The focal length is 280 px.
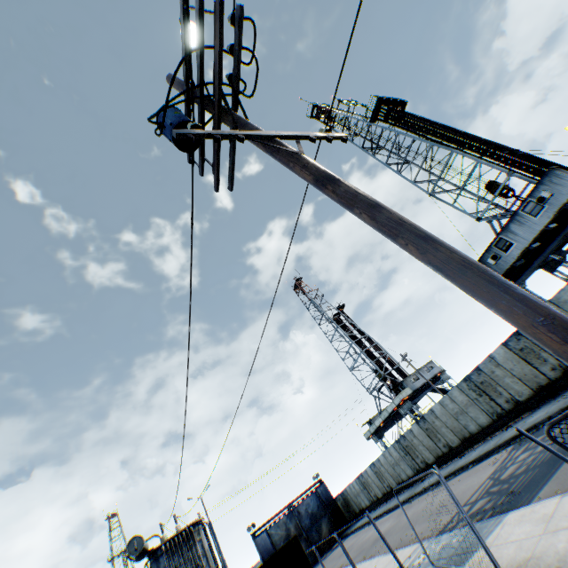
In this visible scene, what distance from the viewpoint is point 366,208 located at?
242 cm

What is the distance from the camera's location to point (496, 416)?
18500mm

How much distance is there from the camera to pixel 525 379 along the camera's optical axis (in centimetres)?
1656

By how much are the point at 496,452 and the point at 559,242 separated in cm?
1377

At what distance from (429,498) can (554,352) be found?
22.7m

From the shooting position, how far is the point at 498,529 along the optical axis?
26.2ft

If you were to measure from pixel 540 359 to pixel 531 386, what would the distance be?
1853 millimetres

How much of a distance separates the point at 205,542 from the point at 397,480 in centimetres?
2096

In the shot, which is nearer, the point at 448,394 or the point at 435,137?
the point at 448,394

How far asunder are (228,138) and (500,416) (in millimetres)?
23346

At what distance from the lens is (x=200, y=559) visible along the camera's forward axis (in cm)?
1436

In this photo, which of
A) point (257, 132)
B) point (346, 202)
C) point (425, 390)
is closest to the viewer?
point (346, 202)

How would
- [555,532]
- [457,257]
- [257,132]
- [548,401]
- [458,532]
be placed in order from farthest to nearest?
[548,401]
[458,532]
[555,532]
[257,132]
[457,257]

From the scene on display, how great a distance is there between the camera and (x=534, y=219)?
56.3ft

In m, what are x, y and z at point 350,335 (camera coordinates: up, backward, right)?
(-9.74, -53.28, 12.40)

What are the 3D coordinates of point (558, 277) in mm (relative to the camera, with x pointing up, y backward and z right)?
(589, -25125, 24301)

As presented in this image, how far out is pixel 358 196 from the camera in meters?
2.49

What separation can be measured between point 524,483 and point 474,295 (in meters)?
12.7

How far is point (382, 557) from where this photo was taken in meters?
14.0

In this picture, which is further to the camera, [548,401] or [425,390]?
[425,390]

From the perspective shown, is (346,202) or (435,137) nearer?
(346,202)

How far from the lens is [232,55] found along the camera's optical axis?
151 inches

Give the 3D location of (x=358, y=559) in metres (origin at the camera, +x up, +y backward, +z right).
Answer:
(-18.12, -18.67, 4.87)
